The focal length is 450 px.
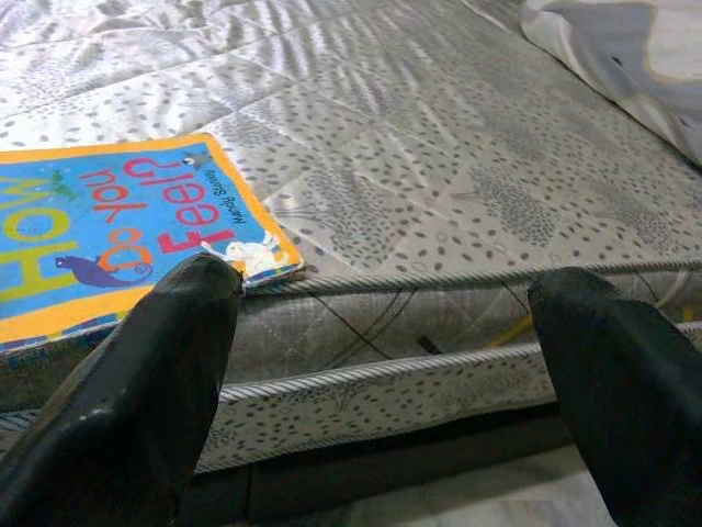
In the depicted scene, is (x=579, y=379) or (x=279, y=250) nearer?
(x=579, y=379)

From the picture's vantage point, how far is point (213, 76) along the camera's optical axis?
0.462m

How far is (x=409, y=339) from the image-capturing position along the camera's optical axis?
33.3cm

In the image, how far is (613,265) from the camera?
1.257 feet

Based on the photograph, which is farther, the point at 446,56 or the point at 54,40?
the point at 446,56

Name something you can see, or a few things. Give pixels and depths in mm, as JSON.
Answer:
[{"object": "book", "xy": [111, 235], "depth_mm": 275}]

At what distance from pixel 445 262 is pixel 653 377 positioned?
279mm

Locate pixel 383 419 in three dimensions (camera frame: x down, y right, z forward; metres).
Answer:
(0.149, 0.030, 0.411)

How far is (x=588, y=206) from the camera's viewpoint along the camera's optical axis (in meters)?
0.445

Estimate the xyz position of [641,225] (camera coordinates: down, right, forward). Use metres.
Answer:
(-0.033, 0.291, 0.445)

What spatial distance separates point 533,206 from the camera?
42.1cm

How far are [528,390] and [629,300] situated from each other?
0.423m

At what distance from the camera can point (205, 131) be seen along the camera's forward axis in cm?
39.1

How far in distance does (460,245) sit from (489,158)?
156mm

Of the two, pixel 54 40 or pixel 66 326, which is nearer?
pixel 66 326

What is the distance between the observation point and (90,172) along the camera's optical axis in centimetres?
31.5

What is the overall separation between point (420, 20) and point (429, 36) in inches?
3.04

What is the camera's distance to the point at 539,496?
67.6 cm
